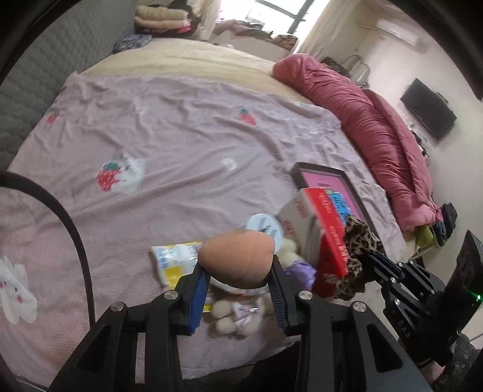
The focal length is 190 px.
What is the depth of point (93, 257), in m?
0.190
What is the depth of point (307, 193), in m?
0.283
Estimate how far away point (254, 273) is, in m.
0.099
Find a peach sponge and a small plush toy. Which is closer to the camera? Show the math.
Peach sponge: pixel (238, 261), depth ≈ 9.9 cm
Small plush toy: pixel (238, 314), depth ≈ 20.0 cm
Compare the depths: 9.9 < 20.0
Answer: peach sponge
